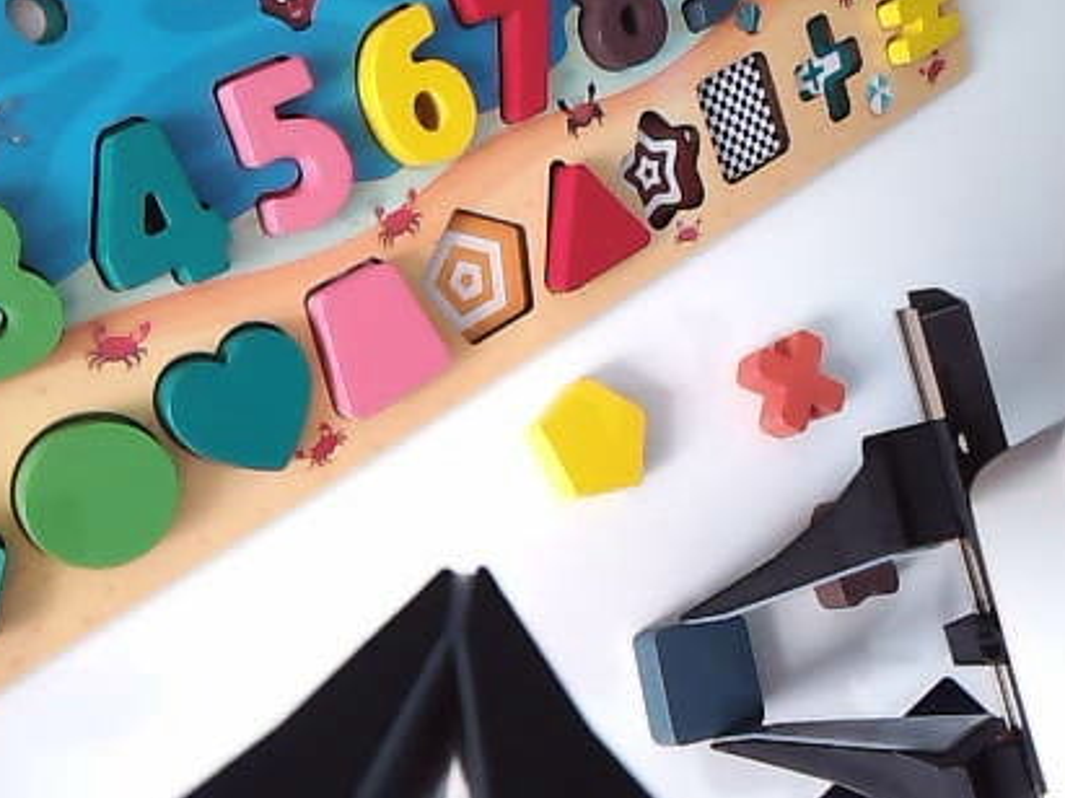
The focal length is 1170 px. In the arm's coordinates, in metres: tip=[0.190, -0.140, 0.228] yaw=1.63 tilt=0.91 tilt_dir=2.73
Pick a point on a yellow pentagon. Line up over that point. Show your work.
Yellow pentagon: pixel (592, 431)
Where the gripper would land: (186, 716)
Offset right in the image ~ 0.104 m
Offset up in the image ~ 0.080 m
Image right, in the arm's axes = (cos(yaw), sin(yaw)) = (cos(1.63), sin(1.63)) = (-0.059, 0.998)
Image up, in the arm's axes = (-sin(yaw), cos(yaw)) = (-0.998, -0.059)
Move = offset right * image right + offset up * image up = 0.104 * (-0.059, 0.998) + 0.080 * (-0.998, -0.059) = (-0.086, 0.099) m
Goal = tip + move = (0.190, -0.140) + (-0.086, 0.099) = (0.104, -0.041) m
Length of the move = sqrt((-0.086)**2 + 0.099**2) = 0.131 m
Lined up before moving (within 0.02 m)? 0.131 >= 0.02, so no
